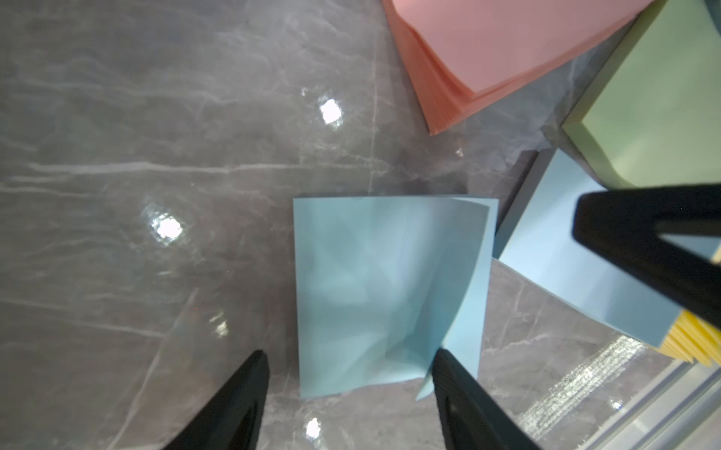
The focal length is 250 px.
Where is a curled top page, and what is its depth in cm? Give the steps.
Pixel: (394, 257)
Opposite edges: (297, 298), (486, 294)
Span in the image = sqrt((486 - 297)**2 + (298 - 294)**2) = 189 px
True span ~ 7.6 cm
Distance = focal length * true span / span in the image = 250 * 7.6 / 189 = 10.1 cm
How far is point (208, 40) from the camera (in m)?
0.084
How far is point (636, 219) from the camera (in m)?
0.060
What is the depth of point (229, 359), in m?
0.102
